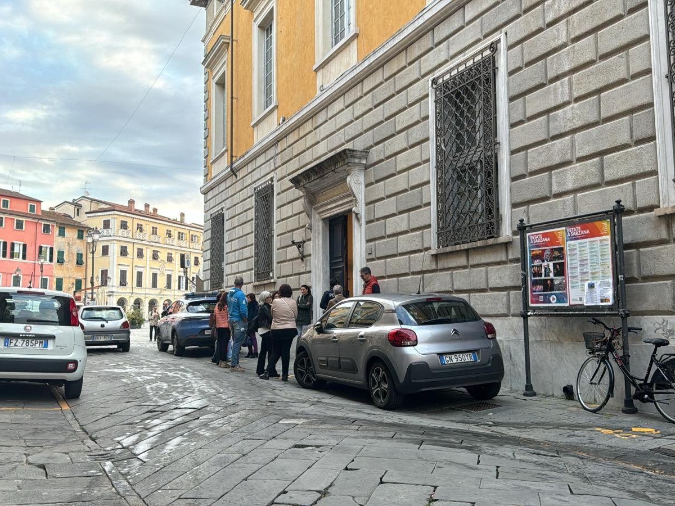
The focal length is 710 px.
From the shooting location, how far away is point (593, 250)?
28.3ft

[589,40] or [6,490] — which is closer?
[6,490]

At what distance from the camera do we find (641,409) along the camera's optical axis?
8.23 m

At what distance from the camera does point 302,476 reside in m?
5.27

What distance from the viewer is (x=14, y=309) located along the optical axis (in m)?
9.77

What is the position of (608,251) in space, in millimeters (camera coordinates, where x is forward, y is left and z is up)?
(8418, -3159, 23)

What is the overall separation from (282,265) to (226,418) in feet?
36.2

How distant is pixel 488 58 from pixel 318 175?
5800 millimetres

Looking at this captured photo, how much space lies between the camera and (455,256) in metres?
11.8

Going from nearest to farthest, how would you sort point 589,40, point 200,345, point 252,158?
1. point 589,40
2. point 200,345
3. point 252,158

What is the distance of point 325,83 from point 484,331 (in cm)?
967

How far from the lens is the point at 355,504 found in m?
4.54

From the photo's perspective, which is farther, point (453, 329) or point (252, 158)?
point (252, 158)

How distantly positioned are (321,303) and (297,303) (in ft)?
3.00

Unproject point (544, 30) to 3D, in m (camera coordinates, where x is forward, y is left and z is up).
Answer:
(10.16, -2.92, 3.15)

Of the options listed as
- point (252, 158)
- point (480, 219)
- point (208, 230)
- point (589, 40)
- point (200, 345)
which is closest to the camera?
point (589, 40)

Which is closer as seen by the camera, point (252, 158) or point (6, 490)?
point (6, 490)

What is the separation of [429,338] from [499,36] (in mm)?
5117

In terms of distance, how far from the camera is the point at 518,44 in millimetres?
10658

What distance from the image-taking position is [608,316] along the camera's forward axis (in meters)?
8.73

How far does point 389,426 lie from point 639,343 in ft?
10.5

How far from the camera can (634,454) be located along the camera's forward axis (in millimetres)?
6256

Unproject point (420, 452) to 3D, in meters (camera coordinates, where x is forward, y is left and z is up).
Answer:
(5.94, -0.69, -1.66)
